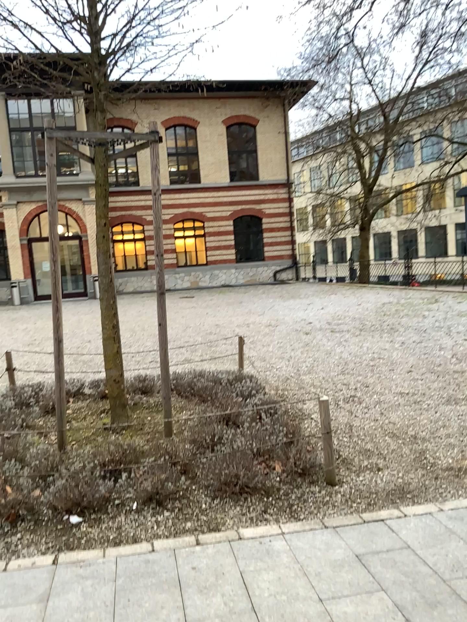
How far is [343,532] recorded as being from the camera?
285 centimetres

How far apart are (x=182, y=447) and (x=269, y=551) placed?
1271 mm

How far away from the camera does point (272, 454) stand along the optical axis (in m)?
3.74

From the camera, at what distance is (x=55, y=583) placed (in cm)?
247

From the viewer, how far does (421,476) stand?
11.5 feet

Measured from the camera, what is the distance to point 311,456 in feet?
12.1

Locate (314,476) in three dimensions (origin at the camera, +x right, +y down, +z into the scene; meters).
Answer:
(0.56, 1.19, 3.56)

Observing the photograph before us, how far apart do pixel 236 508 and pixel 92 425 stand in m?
1.60

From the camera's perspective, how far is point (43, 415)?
441 centimetres

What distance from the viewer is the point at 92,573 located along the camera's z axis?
2.55 meters

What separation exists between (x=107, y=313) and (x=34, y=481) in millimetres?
1529

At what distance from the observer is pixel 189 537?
2891 mm

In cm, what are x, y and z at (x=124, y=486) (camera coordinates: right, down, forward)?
(-70, 117, 333)

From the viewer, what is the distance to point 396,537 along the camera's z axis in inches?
109

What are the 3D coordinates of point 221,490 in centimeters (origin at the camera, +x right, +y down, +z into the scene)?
(-7, 124, 343)
